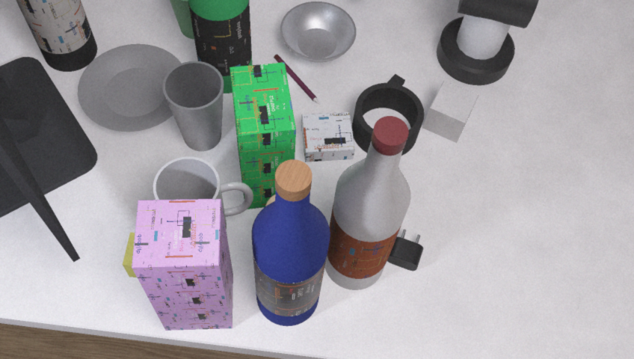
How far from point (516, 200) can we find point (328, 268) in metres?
0.278

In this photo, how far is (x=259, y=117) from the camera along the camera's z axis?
0.697 meters

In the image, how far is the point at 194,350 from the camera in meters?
1.659

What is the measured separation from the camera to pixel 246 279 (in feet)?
2.617

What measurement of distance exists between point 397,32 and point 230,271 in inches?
18.62

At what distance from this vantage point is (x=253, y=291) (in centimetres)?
79.1

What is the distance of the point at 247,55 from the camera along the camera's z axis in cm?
88.6

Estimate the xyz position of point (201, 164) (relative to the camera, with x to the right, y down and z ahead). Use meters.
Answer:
(-0.133, -0.018, 0.750)

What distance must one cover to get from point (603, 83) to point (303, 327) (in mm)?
587

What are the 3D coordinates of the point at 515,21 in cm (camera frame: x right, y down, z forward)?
(26.0, -20.7, 85.1)

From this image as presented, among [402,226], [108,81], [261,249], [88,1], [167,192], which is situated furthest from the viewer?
[88,1]

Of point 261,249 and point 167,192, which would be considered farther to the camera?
point 167,192

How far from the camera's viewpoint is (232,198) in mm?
850

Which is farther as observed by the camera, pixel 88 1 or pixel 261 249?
pixel 88 1

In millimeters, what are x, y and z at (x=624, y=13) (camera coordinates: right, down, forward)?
(496, -267, 1048)

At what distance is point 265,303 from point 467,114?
14.70 inches

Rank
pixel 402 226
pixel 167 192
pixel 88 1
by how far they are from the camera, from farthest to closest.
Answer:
pixel 88 1 > pixel 402 226 > pixel 167 192

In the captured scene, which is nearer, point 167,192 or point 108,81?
point 167,192

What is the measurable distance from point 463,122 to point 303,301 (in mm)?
337

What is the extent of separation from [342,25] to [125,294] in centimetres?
49.8

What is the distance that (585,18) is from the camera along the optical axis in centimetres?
103.8

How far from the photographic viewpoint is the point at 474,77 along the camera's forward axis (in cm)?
94.1

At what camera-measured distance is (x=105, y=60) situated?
928 millimetres
